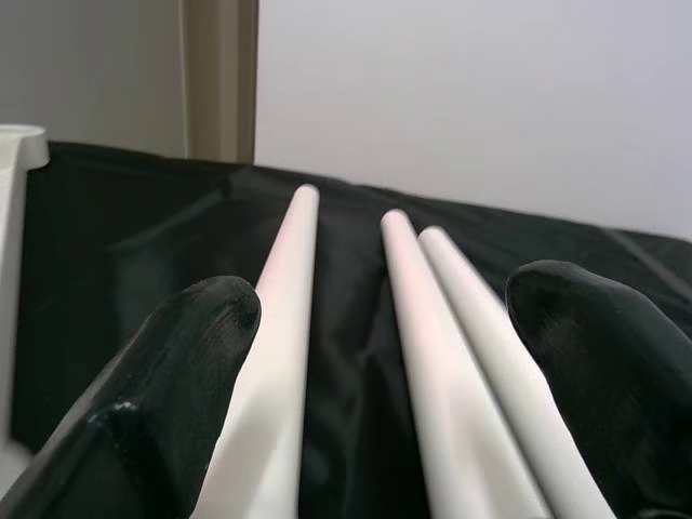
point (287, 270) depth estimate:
10 inches
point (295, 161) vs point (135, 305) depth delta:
12 inches
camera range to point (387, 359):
9 inches
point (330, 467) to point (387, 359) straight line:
3 inches
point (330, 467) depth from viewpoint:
7 inches
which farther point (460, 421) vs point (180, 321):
point (460, 421)
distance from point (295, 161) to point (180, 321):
20 inches
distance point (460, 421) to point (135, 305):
8 inches
